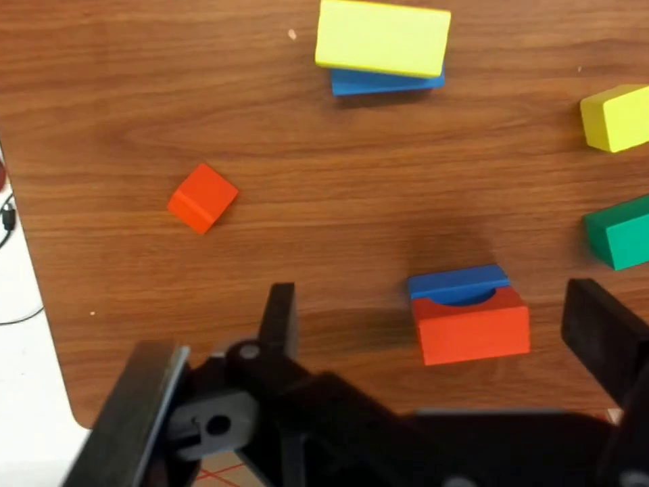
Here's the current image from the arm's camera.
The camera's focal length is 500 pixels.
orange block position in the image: (474,332)
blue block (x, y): (457,279)
